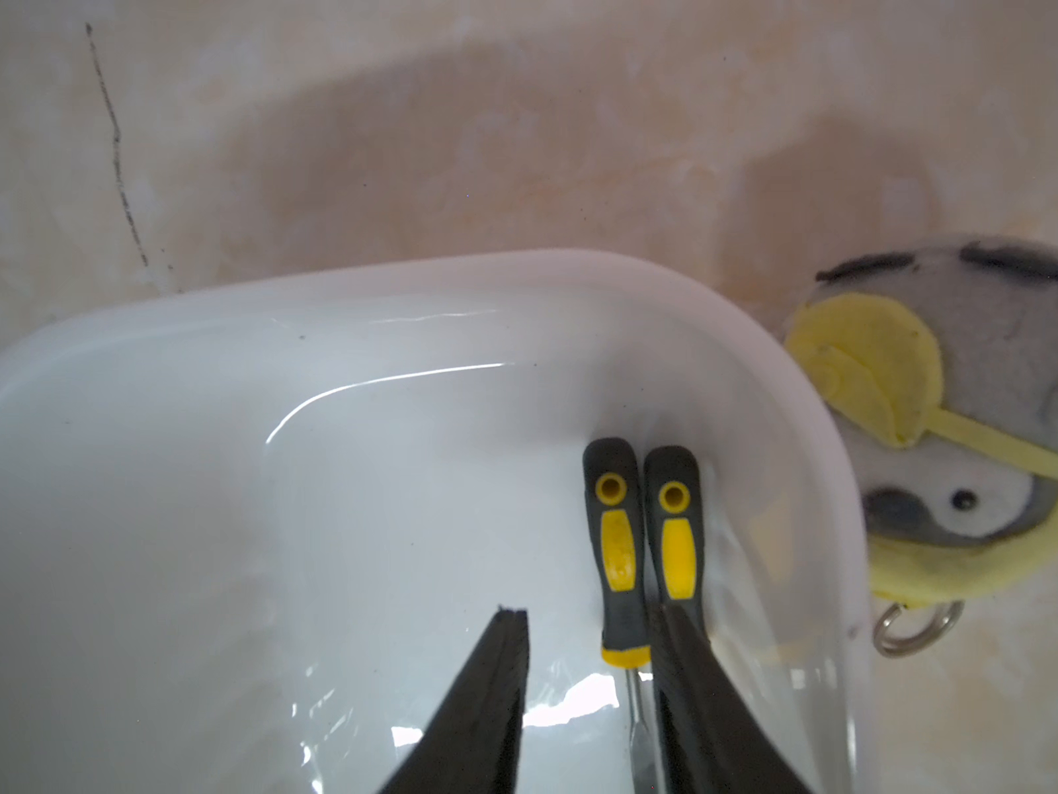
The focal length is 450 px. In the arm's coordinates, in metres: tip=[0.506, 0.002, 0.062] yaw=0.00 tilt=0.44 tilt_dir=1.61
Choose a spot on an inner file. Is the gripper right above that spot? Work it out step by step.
Inner file: pixel (615, 544)
Spot straight below the gripper: (587, 562)
Error right in the picture: about 0.008 m
Error up in the picture: about 0.011 m
Picture right, in the arm's axes = (cos(yaw), sin(yaw)) = (cos(0.00), sin(0.00)) = (1.000, 0.000)
Picture up, in the arm's axes = (-sin(yaw), cos(yaw)) = (0.000, 1.000)
Move = error right * picture right + error up * picture up = 0.008 * (1.000, 0.000) + 0.011 * (0.000, 1.000) = (0.008, 0.011) m
New position = tip + move = (0.506, 0.002) + (0.008, 0.011) = (0.514, 0.013) m
Length of the move = sqrt(0.008^2 + 0.011^2) = 0.014 m
Lined up (within 0.02 m)? 0.014 < 0.02, so yes
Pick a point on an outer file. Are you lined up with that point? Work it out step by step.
Outer file: pixel (676, 544)
Spot straight below the gripper: (587, 562)
Error right in the picture: about 0.025 m
Error up in the picture: about 0.011 m
Picture right, in the arm's axes = (cos(yaw), sin(yaw)) = (cos(0.00), sin(0.00)) = (1.000, 0.000)
Picture up, in the arm's axes = (-sin(yaw), cos(yaw)) = (0.000, 1.000)
Move = error right * picture right + error up * picture up = 0.025 * (1.000, 0.000) + 0.011 * (0.000, 1.000) = (0.025, 0.011) m
New position = tip + move = (0.506, 0.002) + (0.025, 0.011) = (0.531, 0.013) m
Length of the move = sqrt(0.025^2 + 0.011^2) = 0.027 m
Lined up (within 0.02 m)? 0.027 >= 0.02, so no
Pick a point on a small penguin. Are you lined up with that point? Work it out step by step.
Small penguin: pixel (975, 412)
Spot straight below the gripper: (587, 562)
Error right in the picture: about 0.071 m
Error up in the picture: about 0.049 m
Picture right, in the arm's axes = (cos(yaw), sin(yaw)) = (cos(0.00), sin(0.00)) = (1.000, 0.000)
Picture up, in the arm's axes = (-sin(yaw), cos(yaw)) = (0.000, 1.000)
Move = error right * picture right + error up * picture up = 0.071 * (1.000, 0.000) + 0.049 * (0.000, 1.000) = (0.071, 0.049) m
New position = tip + move = (0.506, 0.002) + (0.071, 0.049) = (0.577, 0.051) m
Length of the move = sqrt(0.071^2 + 0.049^2) = 0.086 m
Lined up (within 0.02 m)? 0.086 >= 0.02, so no
